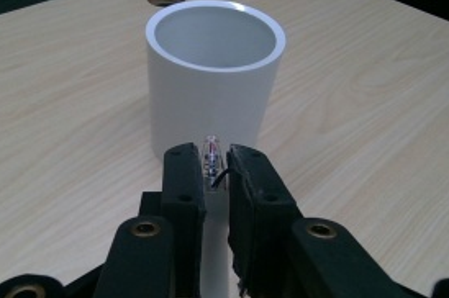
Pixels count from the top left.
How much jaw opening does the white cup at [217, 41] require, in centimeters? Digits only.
7.7

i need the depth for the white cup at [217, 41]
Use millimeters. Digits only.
262

